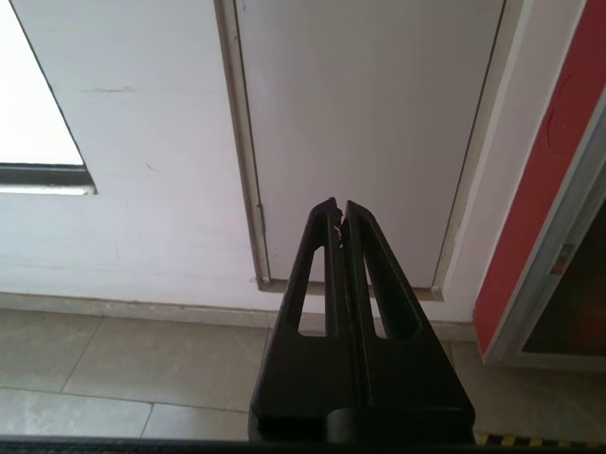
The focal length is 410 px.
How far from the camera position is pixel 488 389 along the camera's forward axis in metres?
1.208

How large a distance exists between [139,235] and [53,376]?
0.565 m

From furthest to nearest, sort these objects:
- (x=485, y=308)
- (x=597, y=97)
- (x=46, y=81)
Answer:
(x=485, y=308), (x=46, y=81), (x=597, y=97)

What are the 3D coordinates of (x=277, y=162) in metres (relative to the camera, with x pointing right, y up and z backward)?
(-0.061, 0.160, -1.025)

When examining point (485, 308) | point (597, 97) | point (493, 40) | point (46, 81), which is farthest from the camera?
point (485, 308)

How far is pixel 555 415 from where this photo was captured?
114.1cm

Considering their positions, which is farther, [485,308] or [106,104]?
[485,308]

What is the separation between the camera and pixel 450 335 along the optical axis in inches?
51.91

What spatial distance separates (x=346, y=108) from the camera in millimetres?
911

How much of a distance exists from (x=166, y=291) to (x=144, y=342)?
196 mm

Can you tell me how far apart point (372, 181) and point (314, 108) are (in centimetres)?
23.6

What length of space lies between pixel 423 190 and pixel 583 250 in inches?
14.27

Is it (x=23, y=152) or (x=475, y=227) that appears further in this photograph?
(x=23, y=152)

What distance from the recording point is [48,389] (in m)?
1.274

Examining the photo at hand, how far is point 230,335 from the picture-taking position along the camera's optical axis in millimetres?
1388

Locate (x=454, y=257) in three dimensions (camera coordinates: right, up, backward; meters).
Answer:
(0.416, -0.083, -1.125)

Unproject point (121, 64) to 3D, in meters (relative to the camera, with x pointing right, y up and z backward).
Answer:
(-0.383, 0.346, -0.873)

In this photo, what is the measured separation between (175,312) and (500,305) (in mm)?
1015

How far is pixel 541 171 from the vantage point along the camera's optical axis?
0.837m

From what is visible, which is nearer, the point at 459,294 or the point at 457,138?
the point at 457,138

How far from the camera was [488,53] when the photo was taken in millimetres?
805

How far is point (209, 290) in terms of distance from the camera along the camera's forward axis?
1330 mm

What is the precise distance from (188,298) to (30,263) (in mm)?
532
